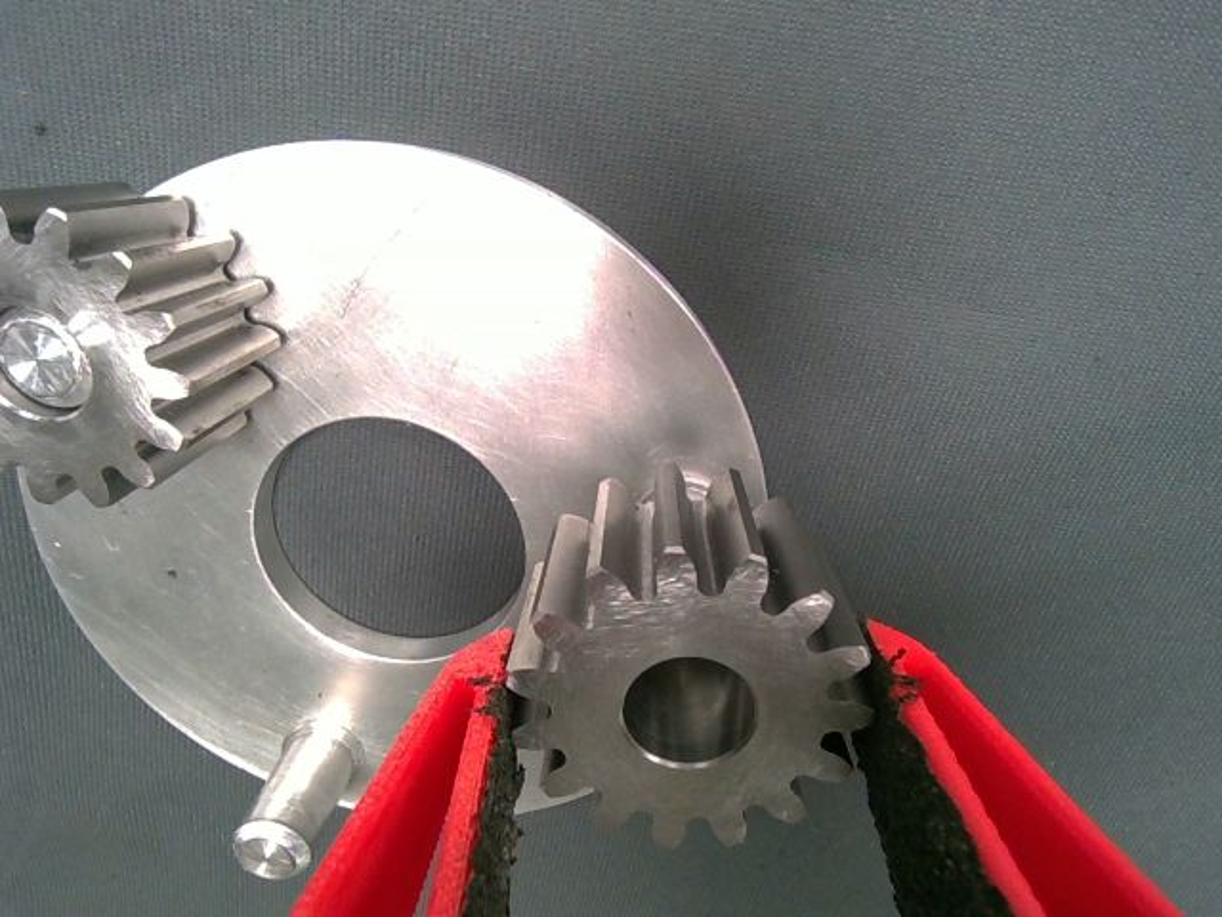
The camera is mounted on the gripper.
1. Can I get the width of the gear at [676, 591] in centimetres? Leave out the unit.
3.9
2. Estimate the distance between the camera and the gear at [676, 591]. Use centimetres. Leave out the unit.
7.8
